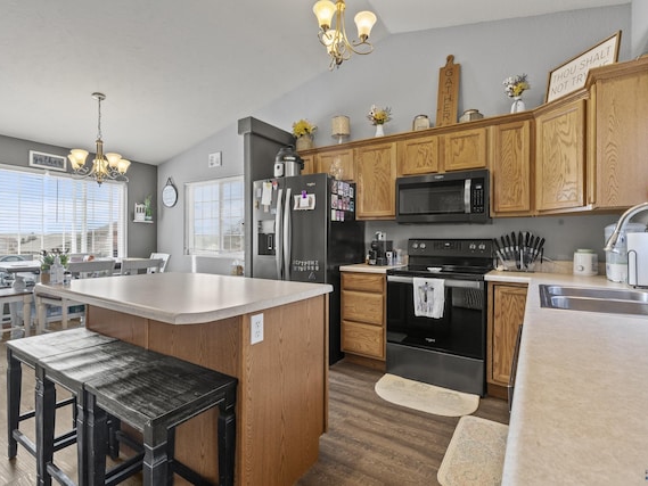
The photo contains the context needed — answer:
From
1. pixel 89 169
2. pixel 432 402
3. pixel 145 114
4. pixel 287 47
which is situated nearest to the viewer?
pixel 432 402

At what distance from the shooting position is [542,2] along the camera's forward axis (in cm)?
295

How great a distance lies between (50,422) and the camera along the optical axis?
157 centimetres

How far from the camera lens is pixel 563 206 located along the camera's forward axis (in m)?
2.55

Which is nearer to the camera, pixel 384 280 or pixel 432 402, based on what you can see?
pixel 432 402

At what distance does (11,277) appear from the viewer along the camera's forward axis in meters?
4.28

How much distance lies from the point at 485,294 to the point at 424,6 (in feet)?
8.70

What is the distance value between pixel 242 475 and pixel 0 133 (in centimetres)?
540

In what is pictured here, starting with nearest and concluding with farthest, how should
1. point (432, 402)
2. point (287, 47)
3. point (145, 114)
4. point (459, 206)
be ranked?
point (432, 402), point (459, 206), point (287, 47), point (145, 114)

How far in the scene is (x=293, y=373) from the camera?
170 cm

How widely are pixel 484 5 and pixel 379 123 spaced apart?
1316 mm

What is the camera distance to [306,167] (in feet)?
13.0

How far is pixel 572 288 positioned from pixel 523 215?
982 mm

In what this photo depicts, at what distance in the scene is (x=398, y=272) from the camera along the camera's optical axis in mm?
3016

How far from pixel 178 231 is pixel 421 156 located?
440 centimetres

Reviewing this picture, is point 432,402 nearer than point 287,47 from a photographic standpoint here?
Yes

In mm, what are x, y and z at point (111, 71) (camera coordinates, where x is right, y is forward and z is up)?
(-2197, 3538, 1772)

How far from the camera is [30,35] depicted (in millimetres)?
2986

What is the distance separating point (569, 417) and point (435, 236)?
310 centimetres

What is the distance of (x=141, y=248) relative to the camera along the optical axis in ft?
19.9

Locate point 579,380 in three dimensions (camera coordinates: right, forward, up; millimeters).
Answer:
(507, 699, -274)

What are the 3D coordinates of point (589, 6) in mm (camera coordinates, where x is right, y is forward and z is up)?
(2169, 2881, 1938)

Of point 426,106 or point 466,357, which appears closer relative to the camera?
point 466,357
